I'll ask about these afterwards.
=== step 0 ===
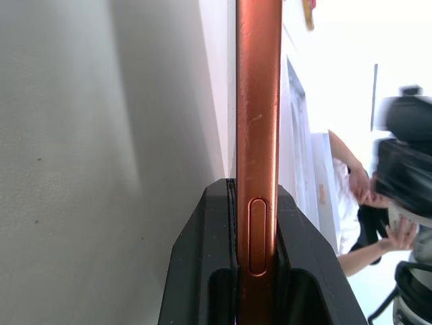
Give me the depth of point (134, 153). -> 9.0 centimeters
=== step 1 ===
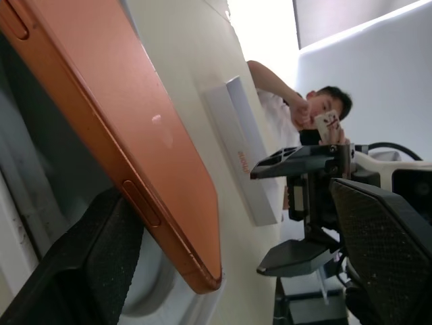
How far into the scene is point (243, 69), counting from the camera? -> 59.6 centimeters
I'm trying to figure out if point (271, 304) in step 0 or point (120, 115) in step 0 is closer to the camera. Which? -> Point (271, 304) in step 0
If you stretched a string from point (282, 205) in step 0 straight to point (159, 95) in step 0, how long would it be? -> 6.3 centimeters
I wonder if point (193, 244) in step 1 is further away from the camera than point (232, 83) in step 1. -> No
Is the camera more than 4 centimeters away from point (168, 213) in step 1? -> Yes
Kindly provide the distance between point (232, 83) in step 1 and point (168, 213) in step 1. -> 31.4 centimeters
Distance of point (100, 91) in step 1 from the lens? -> 6.8 centimeters
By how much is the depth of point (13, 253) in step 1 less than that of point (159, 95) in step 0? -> 3.6 centimeters
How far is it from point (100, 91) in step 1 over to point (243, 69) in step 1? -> 56.9 centimeters
